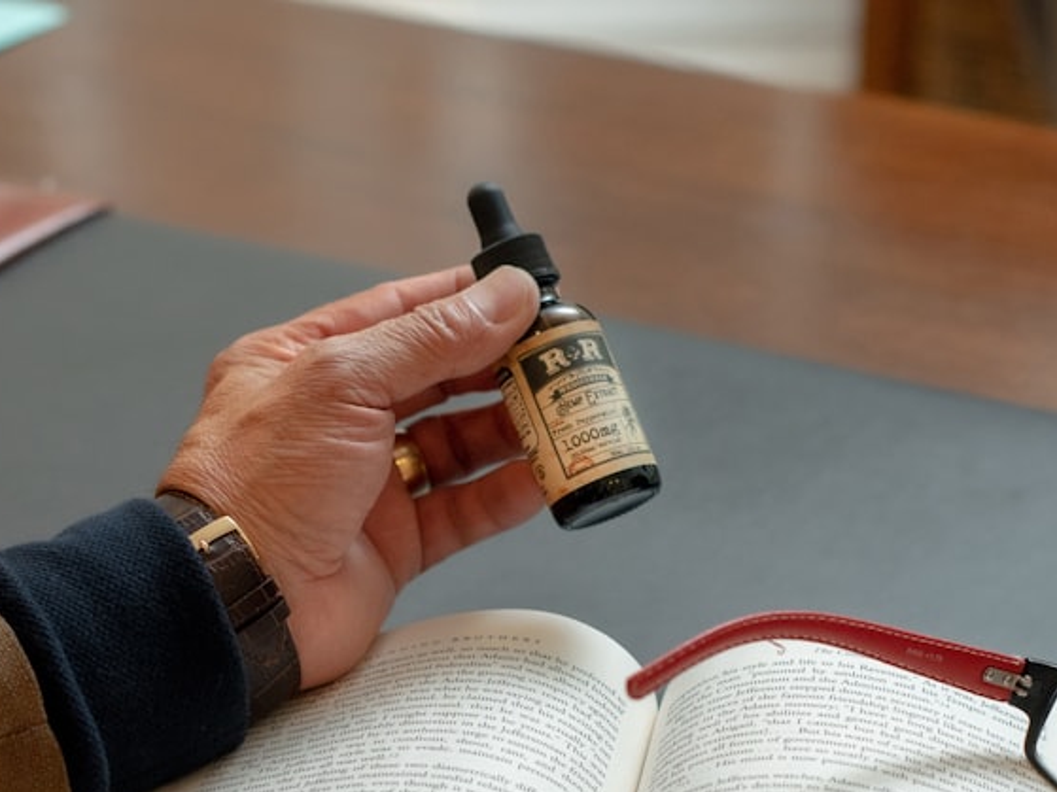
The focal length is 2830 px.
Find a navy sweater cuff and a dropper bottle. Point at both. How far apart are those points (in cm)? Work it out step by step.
Navy sweater cuff: at (121, 651), depth ≈ 72.8 cm
Dropper bottle: at (564, 388), depth ≈ 75.7 cm
Offset in the image plane ≈ 13.3 cm
Depth offset = 75.7 − 72.8 = 2.9 cm
Distance = √(offset in the image plane² + depth offset²) = √(13.3² + 2.9²) = 13.6 cm
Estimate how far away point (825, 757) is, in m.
0.698
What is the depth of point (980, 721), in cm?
72.0
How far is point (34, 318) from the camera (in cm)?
95.9
